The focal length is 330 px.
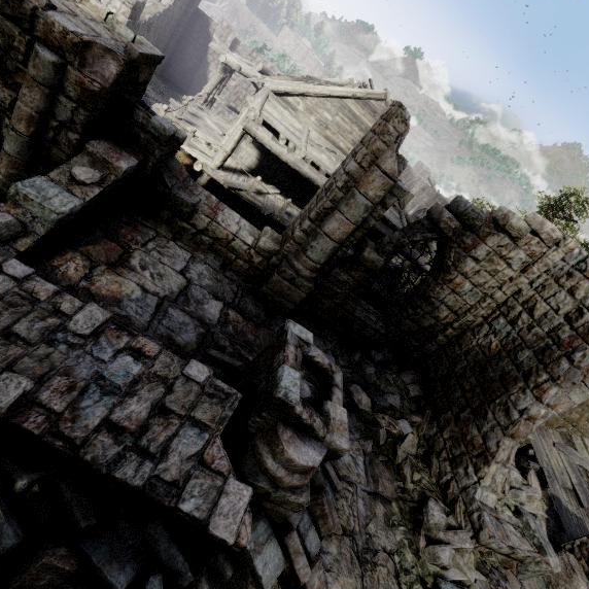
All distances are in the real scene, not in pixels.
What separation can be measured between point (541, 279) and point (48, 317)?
1010 cm

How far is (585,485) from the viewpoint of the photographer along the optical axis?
10.7 metres

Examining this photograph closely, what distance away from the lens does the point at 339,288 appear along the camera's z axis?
911 cm

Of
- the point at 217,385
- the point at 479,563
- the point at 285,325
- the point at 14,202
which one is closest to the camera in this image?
the point at 217,385

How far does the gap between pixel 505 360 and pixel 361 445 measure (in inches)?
159

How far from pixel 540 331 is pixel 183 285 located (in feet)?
26.9

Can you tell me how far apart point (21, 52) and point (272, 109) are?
893 centimetres

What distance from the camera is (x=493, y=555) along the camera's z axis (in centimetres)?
650

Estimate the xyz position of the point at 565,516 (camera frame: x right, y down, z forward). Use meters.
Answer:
(8.16, 6.64, 9.85)

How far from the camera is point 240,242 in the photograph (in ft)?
27.7

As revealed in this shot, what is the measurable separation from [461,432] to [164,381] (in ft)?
23.6

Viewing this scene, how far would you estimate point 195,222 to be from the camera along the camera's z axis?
822 cm

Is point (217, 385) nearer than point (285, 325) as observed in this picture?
Yes

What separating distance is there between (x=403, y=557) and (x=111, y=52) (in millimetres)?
10411

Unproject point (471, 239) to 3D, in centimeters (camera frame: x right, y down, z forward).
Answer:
(446, -141, 812)

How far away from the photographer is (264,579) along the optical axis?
386 cm

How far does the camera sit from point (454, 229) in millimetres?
7932

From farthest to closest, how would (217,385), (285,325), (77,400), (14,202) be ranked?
1. (14,202)
2. (285,325)
3. (217,385)
4. (77,400)

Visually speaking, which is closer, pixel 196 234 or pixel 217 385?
pixel 217 385

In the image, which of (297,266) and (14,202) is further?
(297,266)

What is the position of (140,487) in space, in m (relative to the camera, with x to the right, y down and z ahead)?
(-1.40, 1.75, 3.12)

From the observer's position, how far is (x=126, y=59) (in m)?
5.99

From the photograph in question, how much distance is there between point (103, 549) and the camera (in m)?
3.33
